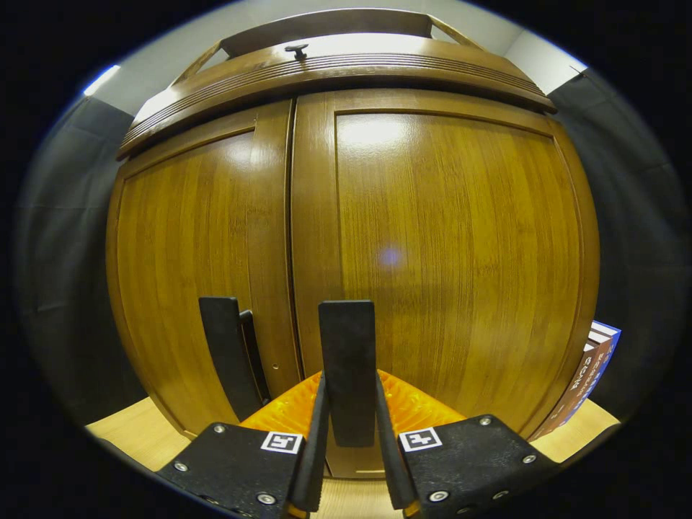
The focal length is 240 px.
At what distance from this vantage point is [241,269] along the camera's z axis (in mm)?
175

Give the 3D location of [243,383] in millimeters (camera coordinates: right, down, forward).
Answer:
(-83, 114, 149)

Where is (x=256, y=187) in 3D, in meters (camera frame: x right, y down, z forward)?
(-0.073, -0.068, 0.172)

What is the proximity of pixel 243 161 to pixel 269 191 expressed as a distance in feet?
0.157

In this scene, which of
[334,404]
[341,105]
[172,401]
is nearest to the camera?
[334,404]

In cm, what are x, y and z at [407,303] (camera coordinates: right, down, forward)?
(4.5, 3.6, 16.0)

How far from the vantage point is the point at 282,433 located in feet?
0.214

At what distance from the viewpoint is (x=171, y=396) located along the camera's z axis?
0.201 meters

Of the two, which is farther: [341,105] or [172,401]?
[172,401]

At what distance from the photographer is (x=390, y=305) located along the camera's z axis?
161 mm

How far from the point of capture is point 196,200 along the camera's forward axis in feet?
0.589

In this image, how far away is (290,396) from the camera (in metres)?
0.104

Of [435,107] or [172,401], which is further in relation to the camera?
[172,401]

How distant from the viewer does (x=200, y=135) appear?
0.584 feet

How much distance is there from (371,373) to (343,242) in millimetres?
102

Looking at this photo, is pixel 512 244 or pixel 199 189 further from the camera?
pixel 199 189

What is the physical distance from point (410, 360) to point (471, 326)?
5.7cm

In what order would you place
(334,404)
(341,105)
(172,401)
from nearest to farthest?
(334,404), (341,105), (172,401)

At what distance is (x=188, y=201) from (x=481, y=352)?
0.306m

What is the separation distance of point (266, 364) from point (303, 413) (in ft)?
0.342

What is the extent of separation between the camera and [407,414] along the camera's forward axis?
8.1 centimetres

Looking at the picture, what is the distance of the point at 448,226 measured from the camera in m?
0.154

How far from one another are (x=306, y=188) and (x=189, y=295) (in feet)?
0.513
